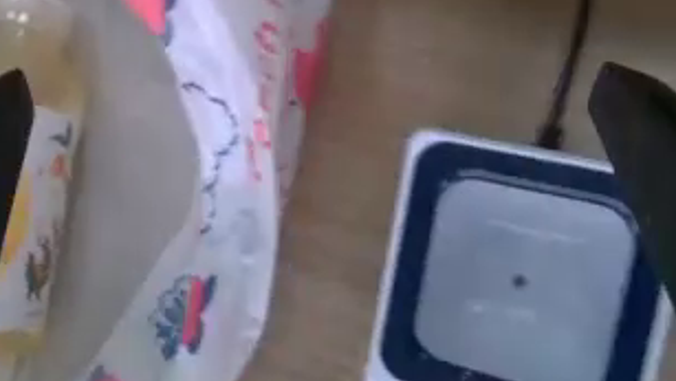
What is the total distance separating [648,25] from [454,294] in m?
0.142

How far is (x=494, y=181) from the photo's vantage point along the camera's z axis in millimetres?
251

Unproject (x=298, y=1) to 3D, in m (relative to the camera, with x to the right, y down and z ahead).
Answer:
(-0.015, -0.074, 0.276)

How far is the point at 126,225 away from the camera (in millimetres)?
353

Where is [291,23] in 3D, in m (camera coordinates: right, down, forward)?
(-0.018, -0.065, 0.272)

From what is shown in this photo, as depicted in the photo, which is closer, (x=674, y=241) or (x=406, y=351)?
(x=674, y=241)

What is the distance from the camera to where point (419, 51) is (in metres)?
0.325

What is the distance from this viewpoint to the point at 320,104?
33.6 cm

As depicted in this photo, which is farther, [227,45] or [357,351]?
[357,351]

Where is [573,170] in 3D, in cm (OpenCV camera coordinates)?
(7.6, -0.7, 24.3)

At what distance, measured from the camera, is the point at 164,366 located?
334 mm

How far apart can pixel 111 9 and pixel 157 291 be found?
0.145 metres

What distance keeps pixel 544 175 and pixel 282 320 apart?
146 millimetres

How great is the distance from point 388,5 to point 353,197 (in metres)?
0.090

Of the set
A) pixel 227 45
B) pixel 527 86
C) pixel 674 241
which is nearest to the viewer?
pixel 674 241

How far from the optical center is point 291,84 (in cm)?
28.8

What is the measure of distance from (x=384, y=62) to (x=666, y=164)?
9.16 inches

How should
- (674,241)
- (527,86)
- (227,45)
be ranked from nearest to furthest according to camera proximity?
(674,241) < (227,45) < (527,86)

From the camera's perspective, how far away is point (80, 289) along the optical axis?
1.162ft

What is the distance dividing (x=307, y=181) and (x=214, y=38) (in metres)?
0.112

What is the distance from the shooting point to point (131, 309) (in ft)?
1.132

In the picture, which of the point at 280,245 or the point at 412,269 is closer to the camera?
the point at 412,269

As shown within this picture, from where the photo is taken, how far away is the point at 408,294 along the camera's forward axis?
0.261m
